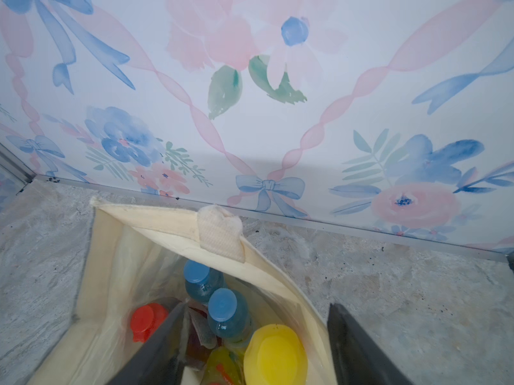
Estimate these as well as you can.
how much up/down does the arm need to go, in the end effector's frame, to face the yellow-capped orange bottle straight on
Answer:
3.0 in down
Looking down the gripper's axis, how far ahead of the tips is the yellow-capped orange bottle?
Answer:
1.1 in
Work out how far left or right the yellow-capped orange bottle is from the claw.
Answer:
0.3 in to the right
